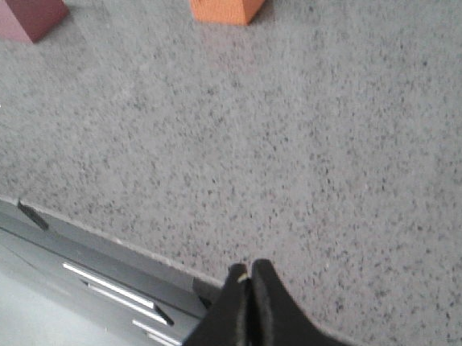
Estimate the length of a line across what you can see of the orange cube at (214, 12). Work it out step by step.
Actual span ≈ 6.3 cm
Endpoints: (192, 12), (256, 12)
Span in pixels = 256 − 192 = 64 px
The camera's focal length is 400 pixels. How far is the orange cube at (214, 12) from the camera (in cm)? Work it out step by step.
Depth = focal length × actual span / span in pixels = 400 × 6.3 / 64 = 39.4 cm
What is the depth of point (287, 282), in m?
0.221
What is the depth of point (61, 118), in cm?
34.5
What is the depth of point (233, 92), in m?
0.327
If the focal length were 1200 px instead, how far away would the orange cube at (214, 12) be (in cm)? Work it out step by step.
Depth = focal length × actual span / span in pixels = 1200 × 6.3 / 64 = 118.1 cm
